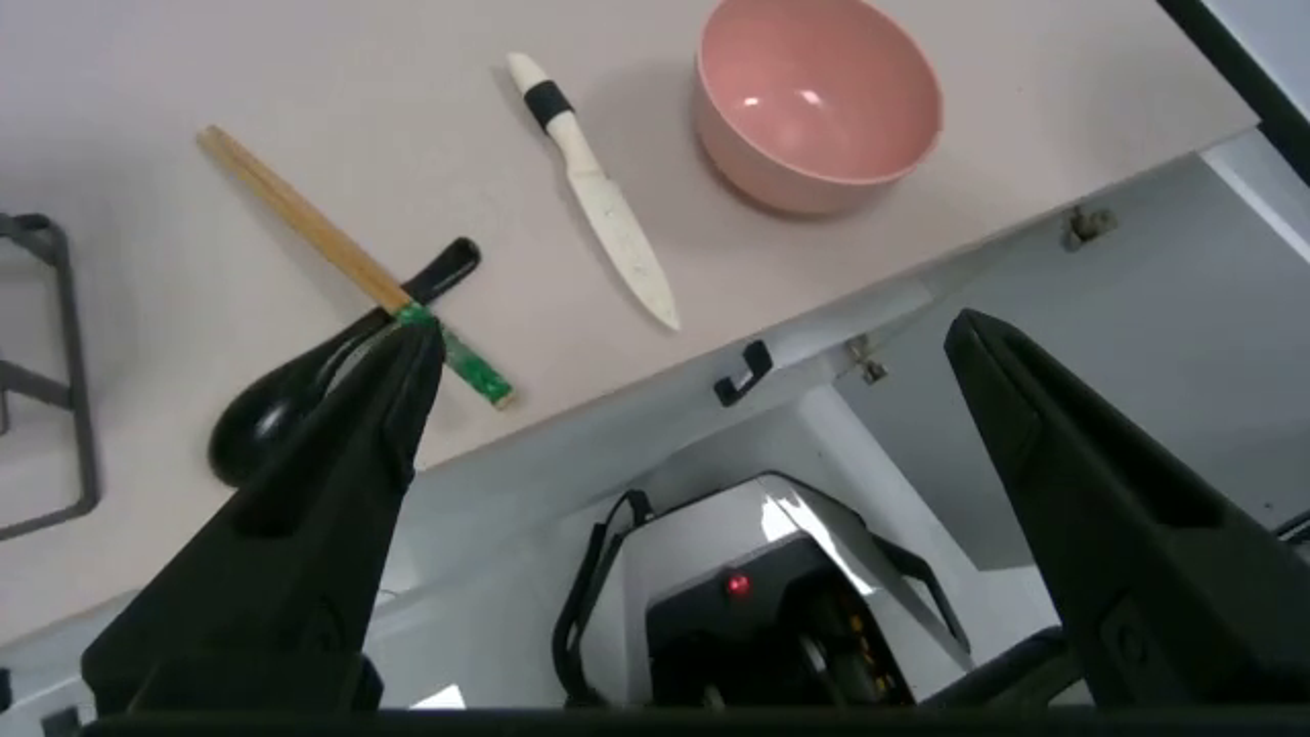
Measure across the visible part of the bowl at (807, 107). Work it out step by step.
Actual size ≈ 13.9 cm
Edges: (696, 107), (942, 107)
Size in the image = 942 − 696 = 246 px
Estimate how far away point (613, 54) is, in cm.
45.7
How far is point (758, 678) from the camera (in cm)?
86.5
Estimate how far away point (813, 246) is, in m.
0.427
